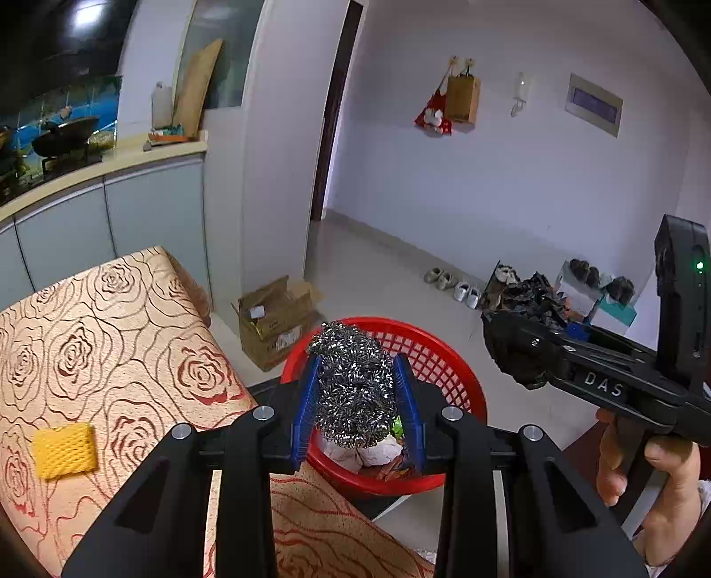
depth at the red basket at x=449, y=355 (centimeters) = 30.3
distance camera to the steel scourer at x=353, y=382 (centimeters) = 10.9
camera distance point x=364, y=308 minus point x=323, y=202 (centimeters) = -85.8
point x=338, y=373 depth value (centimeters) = 11.2
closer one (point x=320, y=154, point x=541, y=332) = point x=541, y=332
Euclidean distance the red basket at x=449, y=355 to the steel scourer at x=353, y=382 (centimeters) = 22.6
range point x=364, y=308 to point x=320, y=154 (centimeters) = 136.9
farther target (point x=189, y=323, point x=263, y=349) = point x=263, y=349
